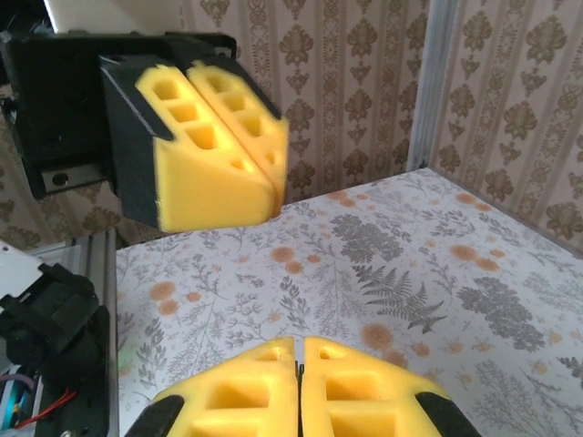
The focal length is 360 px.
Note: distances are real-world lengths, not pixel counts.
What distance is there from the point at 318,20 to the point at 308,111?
169 millimetres

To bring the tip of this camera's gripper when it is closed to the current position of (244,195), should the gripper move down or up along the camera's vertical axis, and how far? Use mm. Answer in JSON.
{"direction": "up", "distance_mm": 43}

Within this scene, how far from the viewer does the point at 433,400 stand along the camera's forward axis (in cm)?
6.1

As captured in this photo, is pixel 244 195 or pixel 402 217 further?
pixel 402 217

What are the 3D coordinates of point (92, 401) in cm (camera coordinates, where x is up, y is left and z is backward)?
(-21.3, 23.3, -40.7)

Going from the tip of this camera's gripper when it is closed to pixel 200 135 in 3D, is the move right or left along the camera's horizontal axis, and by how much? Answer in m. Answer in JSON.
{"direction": "left", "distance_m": 0.032}

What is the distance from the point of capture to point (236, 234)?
669mm

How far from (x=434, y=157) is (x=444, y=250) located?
367mm

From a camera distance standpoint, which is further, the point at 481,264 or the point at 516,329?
the point at 481,264

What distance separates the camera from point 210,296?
1.780ft

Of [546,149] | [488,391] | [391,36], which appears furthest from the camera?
[391,36]

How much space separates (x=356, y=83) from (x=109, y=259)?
59.5 centimetres

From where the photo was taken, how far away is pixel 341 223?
2.245 ft

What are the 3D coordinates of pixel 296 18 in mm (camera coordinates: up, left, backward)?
(360, -4, -638)

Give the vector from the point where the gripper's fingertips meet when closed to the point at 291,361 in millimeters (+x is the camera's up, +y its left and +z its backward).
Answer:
(5, 2, 18)

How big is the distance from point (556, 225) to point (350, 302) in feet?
1.408

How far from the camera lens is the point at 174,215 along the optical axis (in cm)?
11.8

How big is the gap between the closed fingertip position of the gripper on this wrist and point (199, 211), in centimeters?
5.5

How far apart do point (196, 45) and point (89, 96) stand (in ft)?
0.151

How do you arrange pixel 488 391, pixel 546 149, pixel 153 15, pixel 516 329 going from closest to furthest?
pixel 153 15, pixel 488 391, pixel 516 329, pixel 546 149

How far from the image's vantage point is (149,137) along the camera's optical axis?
0.108 m

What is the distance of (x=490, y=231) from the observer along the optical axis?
2.105 ft

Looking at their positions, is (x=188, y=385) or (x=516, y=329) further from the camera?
(x=516, y=329)

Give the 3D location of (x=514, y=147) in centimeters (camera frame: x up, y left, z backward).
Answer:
(13.6, -42.6, -68.1)

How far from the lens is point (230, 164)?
0.111 metres

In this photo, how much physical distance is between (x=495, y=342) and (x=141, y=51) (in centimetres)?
50.1

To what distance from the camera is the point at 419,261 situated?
58.3cm
